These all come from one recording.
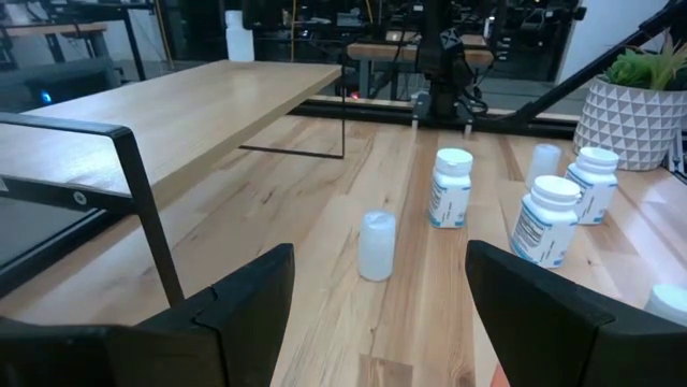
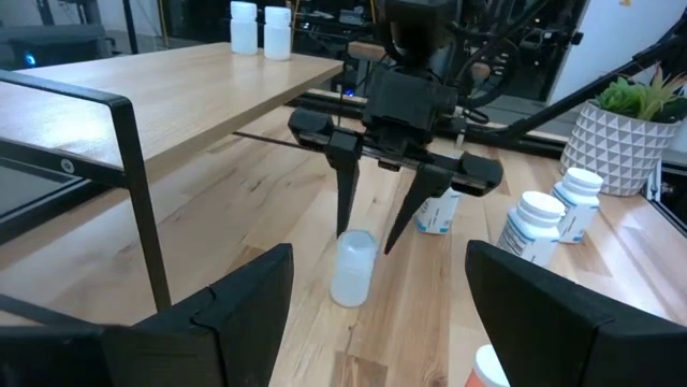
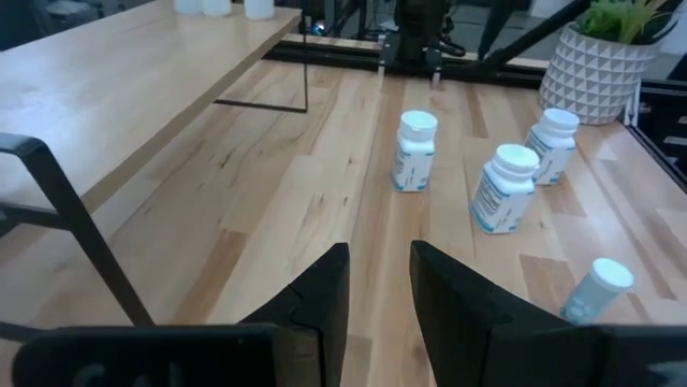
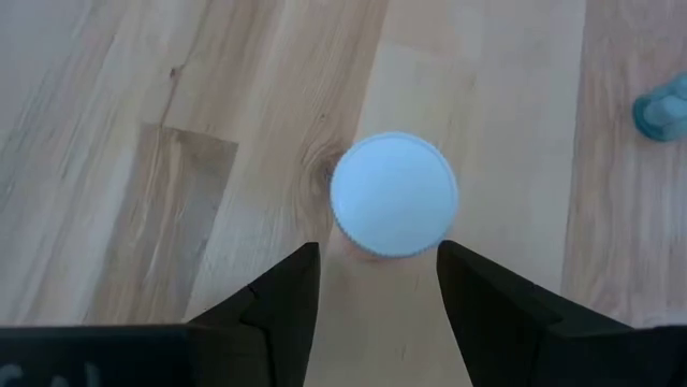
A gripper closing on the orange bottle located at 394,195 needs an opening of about 26 mm.
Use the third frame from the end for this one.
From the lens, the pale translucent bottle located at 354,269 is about 286 mm away.
